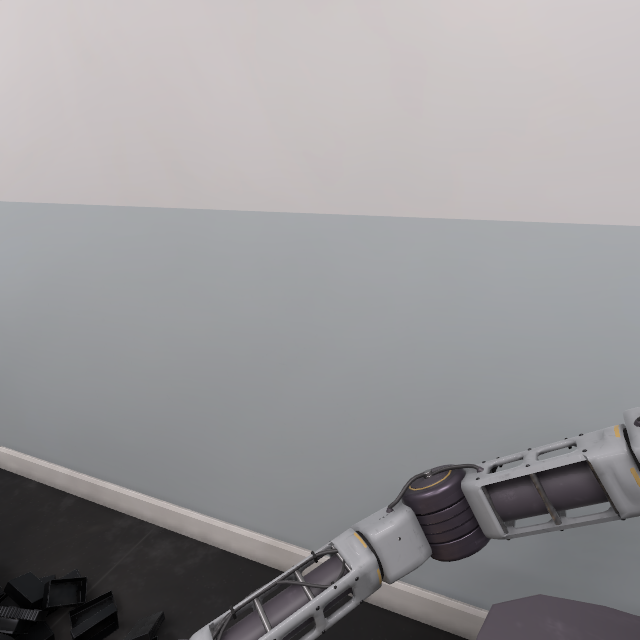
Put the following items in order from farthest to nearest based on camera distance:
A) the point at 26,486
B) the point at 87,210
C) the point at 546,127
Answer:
the point at 26,486 > the point at 87,210 > the point at 546,127

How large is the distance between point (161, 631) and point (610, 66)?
1644mm

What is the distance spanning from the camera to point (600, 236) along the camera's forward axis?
0.767 metres

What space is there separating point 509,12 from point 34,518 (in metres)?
2.015

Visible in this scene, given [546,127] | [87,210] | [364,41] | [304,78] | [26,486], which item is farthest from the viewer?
[26,486]

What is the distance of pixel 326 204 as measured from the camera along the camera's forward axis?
0.942 metres

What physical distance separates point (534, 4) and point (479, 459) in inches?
37.87

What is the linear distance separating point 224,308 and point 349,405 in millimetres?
446

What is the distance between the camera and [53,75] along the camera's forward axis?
1138 millimetres

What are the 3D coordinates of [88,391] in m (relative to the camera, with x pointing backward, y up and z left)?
(-1.378, -0.255, 0.827)

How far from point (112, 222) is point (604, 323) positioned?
1316 millimetres

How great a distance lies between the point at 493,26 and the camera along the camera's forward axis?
29.70 inches

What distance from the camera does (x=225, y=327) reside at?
3.672 feet

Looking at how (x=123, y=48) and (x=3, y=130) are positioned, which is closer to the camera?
(x=123, y=48)

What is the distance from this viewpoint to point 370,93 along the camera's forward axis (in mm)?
855

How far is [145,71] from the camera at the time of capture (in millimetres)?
1032

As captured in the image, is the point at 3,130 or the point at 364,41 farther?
the point at 3,130

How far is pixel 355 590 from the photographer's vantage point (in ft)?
1.642

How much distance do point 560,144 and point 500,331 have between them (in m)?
0.392

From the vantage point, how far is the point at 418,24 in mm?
797

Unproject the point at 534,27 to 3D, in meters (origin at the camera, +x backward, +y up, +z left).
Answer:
(-0.733, 0.556, -0.408)

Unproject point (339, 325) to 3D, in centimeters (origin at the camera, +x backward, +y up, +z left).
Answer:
(-99.7, -1.4, -5.0)

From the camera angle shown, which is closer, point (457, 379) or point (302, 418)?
point (457, 379)
